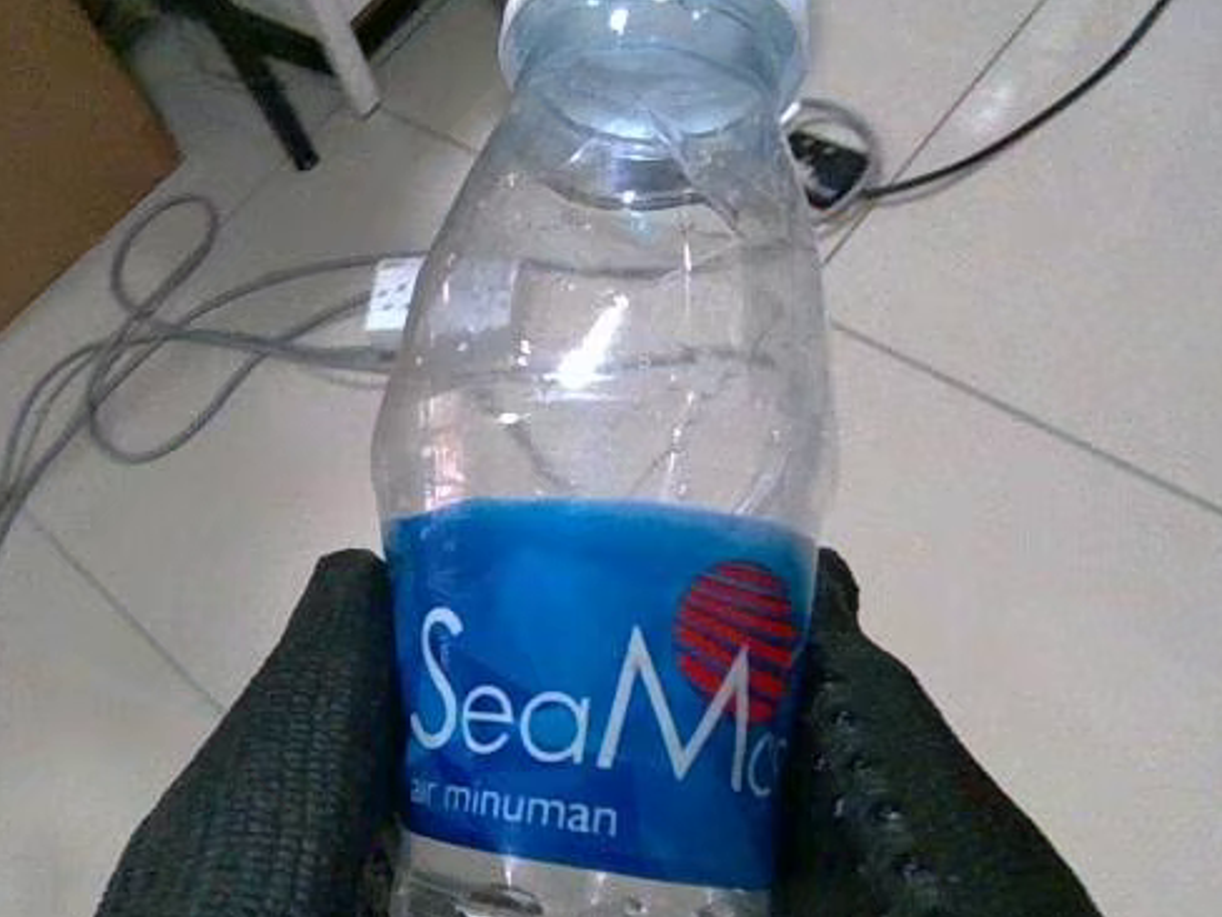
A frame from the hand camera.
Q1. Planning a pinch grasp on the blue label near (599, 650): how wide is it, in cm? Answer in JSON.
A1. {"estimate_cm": 2.9}

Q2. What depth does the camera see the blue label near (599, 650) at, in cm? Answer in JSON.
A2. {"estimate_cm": 6.9}

